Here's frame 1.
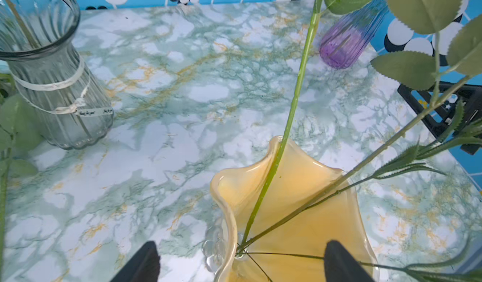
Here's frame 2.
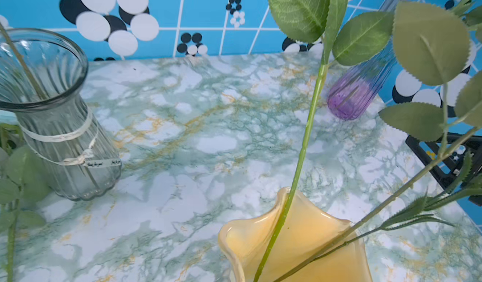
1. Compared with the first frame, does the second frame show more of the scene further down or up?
up
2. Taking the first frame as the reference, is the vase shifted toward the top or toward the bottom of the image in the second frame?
toward the bottom
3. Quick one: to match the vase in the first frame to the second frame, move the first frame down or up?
down
